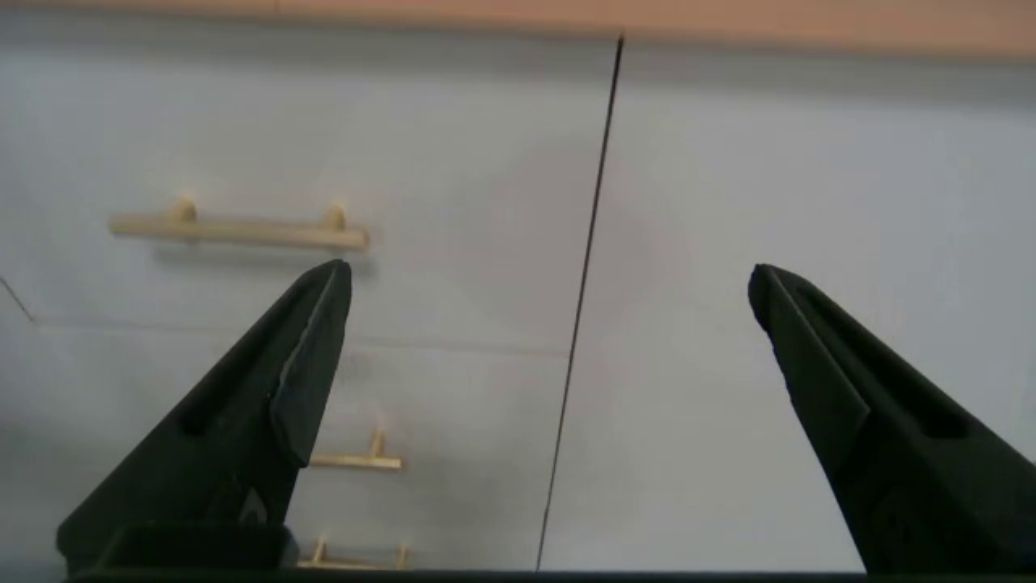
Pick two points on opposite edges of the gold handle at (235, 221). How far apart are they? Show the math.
Physical size ≈ 14.1 cm
Opposite edges: (115, 215), (363, 229)
Size in pixels = √((363 - 115)² + (229 - 215)²) = 248 px
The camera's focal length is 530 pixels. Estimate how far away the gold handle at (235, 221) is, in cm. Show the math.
Distance from the camera = focal length · physical size / size in pixels = 530 · 14.1 / 248 = 30.1 cm
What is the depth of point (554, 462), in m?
0.48
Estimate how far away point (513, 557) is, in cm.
63.8
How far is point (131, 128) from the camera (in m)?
0.26
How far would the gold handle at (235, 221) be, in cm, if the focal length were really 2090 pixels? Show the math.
Distance from the camera = focal length · physical size / size in pixels = 2090 · 14.1 / 248 = 118.8 cm
